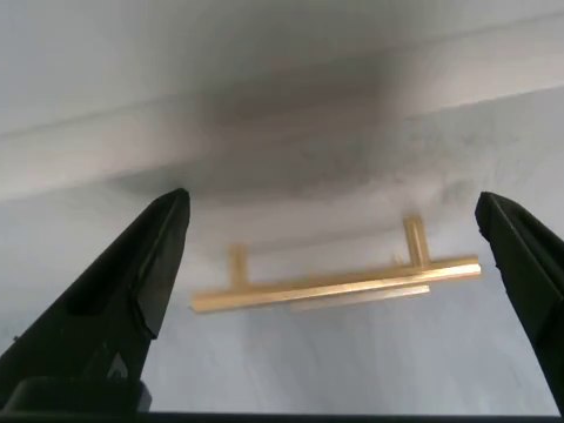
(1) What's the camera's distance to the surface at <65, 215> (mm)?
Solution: about 154 millimeters
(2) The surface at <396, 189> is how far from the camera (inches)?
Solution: about 6 inches
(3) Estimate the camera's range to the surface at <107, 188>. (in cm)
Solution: about 14 centimeters
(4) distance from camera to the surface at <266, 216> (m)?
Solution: about 0.17 meters
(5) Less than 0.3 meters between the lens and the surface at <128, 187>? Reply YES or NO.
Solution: YES
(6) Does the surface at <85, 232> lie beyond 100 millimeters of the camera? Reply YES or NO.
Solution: YES
